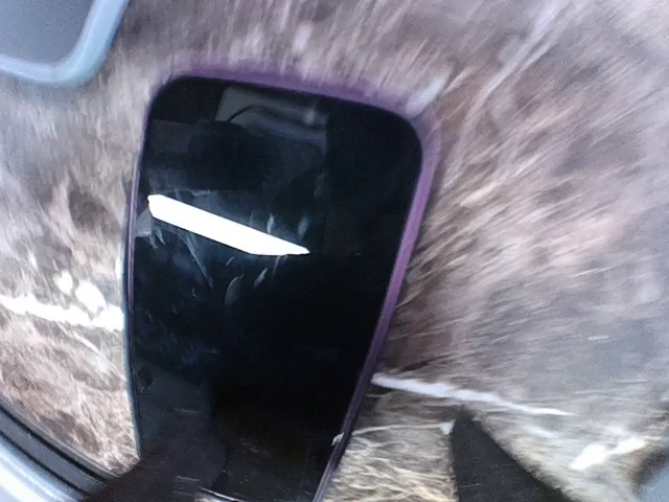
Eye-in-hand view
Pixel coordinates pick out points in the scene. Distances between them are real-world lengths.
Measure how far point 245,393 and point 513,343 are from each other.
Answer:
around 8.8 centimetres
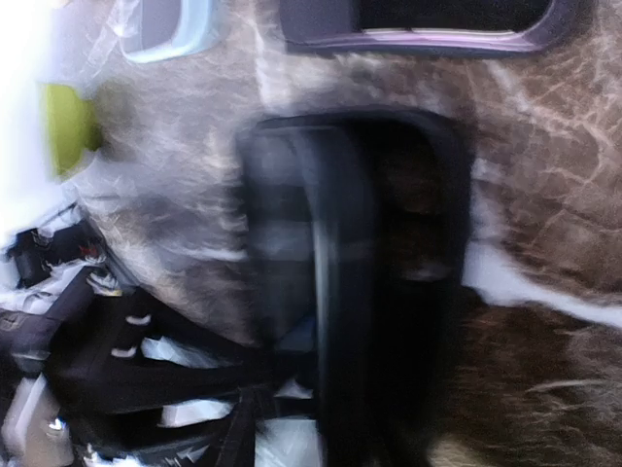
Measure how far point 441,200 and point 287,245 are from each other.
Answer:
around 5.4 centimetres
